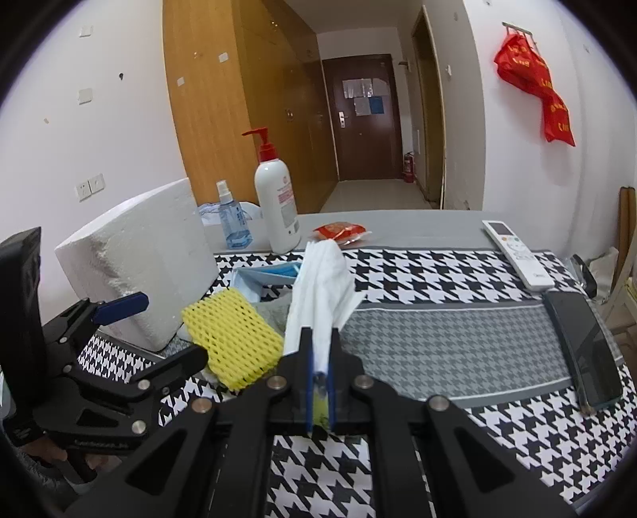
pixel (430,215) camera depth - 43.3 centimetres
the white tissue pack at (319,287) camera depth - 14.9 centimetres
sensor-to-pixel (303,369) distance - 8.7 centimetres
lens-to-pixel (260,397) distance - 7.2 centimetres
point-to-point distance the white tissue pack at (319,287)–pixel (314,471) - 12.9 centimetres
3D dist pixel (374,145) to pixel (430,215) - 341.9 centimetres
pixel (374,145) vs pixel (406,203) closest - Pixel (406,203)
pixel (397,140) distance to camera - 314.1 centimetres
